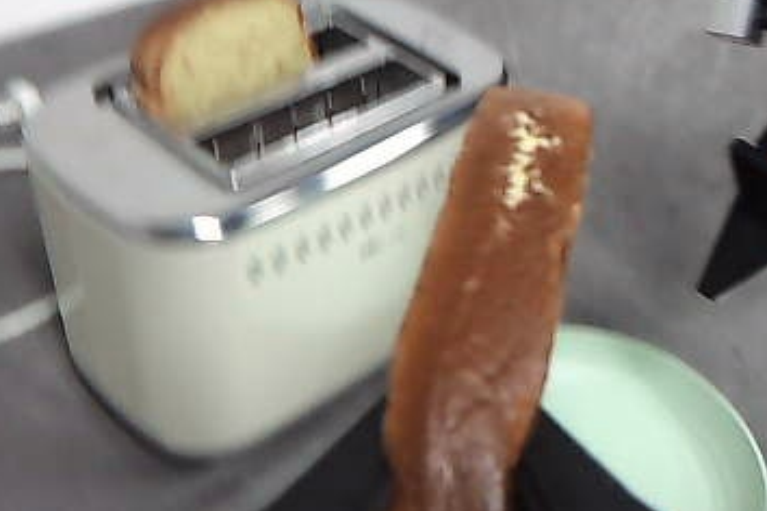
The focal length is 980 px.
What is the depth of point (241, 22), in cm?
50.9
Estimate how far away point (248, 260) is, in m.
0.447
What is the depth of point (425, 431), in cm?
10.0
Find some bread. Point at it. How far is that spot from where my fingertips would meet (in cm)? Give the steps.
Where the fingertips would meet: at (461, 449), depth ≈ 12.3 cm
Bread: at (479, 386), depth ≈ 10.2 cm
Ahead = object depth - fingertip depth = 10.2 - 12.3 = -2.1 cm
Right of the fingertips ≈ 0.2 cm
Down from the fingertips ≈ -1.2 cm
Straight-line distance = √(ahead² + right² + down²) = √((-2.1)² + 0.2² + (-1.2)²) = 2.4 cm
